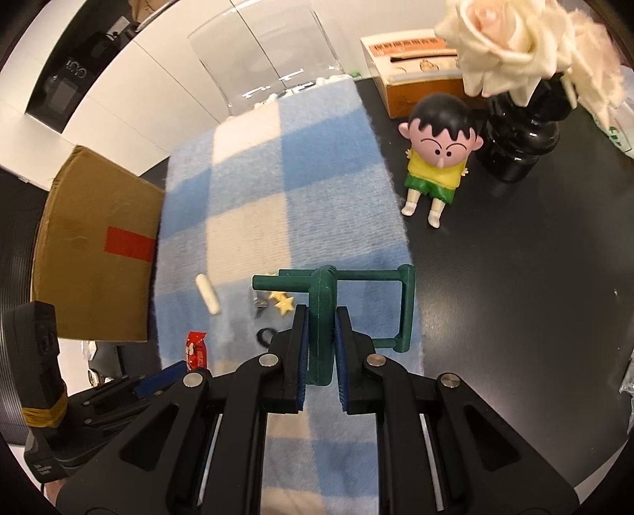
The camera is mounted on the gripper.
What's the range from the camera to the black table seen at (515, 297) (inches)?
7.6 in.

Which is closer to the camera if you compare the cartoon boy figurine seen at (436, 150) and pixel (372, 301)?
The cartoon boy figurine seen at (436, 150).

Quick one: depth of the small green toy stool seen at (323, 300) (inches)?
4.5 in.

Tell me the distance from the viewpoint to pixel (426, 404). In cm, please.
6.0 cm.

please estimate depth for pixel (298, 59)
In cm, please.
69.4 cm.

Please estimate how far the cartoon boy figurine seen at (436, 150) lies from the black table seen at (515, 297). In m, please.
0.174 m.

